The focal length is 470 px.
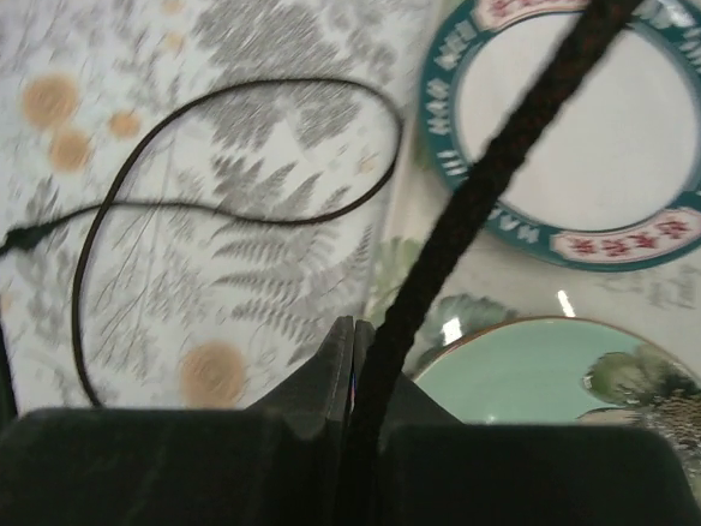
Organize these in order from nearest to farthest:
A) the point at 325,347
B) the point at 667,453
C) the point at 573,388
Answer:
the point at 667,453
the point at 325,347
the point at 573,388

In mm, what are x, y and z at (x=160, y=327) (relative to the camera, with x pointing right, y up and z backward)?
(-114, -39, -282)

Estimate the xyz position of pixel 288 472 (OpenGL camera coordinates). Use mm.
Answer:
(-6, -19, -42)

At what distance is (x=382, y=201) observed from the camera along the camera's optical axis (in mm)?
295

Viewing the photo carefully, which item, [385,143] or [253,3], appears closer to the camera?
[385,143]

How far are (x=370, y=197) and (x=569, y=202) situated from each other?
11.9 centimetres

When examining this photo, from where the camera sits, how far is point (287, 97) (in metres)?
0.312

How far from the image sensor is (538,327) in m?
0.247

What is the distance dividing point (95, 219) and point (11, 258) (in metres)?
0.056

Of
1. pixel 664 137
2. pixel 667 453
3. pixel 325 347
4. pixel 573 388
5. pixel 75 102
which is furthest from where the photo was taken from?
pixel 75 102

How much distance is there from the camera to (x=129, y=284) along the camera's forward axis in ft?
0.945

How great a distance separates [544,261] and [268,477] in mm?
249

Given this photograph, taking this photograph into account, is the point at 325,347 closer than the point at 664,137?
Yes

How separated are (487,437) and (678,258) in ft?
1.002

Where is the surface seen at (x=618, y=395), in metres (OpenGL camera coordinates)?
(0.144, -0.071, -0.248)

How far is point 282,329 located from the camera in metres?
0.280

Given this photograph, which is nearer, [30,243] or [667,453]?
[667,453]

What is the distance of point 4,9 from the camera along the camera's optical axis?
0.332 metres

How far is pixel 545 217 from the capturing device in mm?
274

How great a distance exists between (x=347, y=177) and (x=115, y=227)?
14.8 centimetres

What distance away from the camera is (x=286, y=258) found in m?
0.289

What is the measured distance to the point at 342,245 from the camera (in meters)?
0.290

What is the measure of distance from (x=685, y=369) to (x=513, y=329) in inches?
3.57
